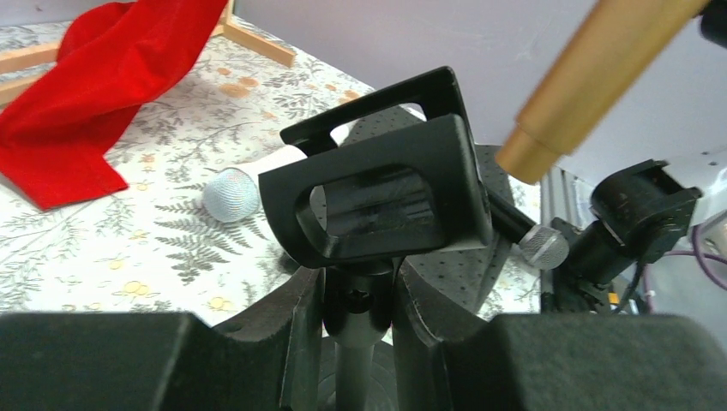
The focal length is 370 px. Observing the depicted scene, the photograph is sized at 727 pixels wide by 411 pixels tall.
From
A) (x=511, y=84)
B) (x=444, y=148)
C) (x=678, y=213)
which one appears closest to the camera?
(x=444, y=148)

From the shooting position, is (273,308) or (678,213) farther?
(678,213)

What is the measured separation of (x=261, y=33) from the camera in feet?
2.282

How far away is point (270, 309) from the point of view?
0.281ft

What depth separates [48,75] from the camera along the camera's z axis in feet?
1.010

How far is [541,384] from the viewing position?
3.1 cm

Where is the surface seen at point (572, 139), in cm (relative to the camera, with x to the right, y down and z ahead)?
(9.2, -3.1, 16.3)

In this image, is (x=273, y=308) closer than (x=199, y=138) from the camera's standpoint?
Yes

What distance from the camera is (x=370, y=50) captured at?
732 millimetres

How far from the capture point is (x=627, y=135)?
65.6 cm

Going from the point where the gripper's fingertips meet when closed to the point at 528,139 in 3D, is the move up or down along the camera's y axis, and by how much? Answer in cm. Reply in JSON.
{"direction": "up", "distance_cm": 5.1}

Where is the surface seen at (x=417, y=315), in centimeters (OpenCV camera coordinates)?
(1.2, 2.4, 8.2)

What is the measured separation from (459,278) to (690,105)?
56.4 centimetres

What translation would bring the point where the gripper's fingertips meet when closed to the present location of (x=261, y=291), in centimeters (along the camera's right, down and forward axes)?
(-8.2, 4.8, 14.9)

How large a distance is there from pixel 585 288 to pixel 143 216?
472mm

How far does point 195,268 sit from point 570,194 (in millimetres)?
618

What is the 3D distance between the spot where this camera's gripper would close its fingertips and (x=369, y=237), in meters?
0.060

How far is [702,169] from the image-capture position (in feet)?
1.208

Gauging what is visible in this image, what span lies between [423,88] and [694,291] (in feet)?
2.210

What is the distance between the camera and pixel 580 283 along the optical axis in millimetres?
433

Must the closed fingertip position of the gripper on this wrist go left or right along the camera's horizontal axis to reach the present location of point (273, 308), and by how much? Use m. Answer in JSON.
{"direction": "left", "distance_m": 0.019}

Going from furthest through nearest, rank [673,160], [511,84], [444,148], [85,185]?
[511,84]
[673,160]
[85,185]
[444,148]

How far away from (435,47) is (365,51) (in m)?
0.139

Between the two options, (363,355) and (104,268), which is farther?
(104,268)

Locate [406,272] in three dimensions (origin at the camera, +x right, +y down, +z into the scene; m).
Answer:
(0.013, 0.020, 0.116)

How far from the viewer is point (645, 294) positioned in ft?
1.583

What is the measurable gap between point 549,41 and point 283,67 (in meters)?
0.455
